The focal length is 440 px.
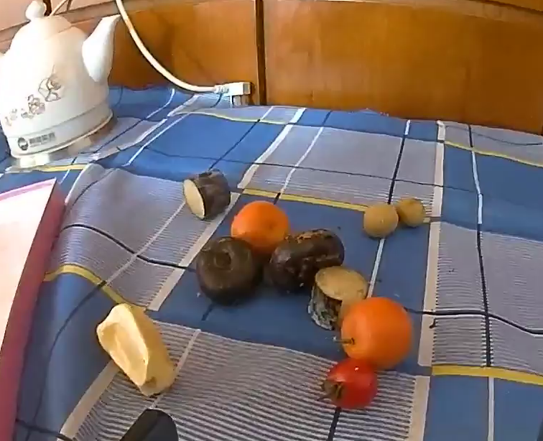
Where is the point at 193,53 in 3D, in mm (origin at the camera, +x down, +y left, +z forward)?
(-240, 118, 599)

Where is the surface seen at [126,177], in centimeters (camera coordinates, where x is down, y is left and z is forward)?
(-4.4, 14.3, 41.7)

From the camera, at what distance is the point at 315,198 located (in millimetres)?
380

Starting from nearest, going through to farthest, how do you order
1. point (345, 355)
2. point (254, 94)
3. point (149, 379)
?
point (149, 379), point (345, 355), point (254, 94)

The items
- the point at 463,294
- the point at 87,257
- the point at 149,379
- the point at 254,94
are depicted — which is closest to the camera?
the point at 149,379

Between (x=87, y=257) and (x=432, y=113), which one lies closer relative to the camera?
(x=87, y=257)

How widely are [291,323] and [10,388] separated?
0.581 feet

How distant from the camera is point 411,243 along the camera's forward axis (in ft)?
1.056

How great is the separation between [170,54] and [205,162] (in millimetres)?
264

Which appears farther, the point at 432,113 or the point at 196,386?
the point at 432,113

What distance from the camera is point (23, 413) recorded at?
0.674 ft

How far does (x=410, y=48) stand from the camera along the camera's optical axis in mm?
508

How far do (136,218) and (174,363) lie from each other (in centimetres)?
16.1

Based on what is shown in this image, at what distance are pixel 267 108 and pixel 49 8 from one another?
440 mm

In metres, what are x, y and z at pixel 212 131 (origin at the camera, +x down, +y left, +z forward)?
(-0.104, 0.070, 0.507)

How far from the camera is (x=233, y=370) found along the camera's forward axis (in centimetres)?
23.5

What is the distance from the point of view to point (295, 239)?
0.873 feet

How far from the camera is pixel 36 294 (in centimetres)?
27.9

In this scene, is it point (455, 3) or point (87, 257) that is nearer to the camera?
point (87, 257)

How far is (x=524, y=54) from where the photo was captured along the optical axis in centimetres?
45.9

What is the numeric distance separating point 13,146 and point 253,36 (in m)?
0.343

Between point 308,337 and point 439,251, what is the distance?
128mm

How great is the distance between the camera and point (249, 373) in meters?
0.232
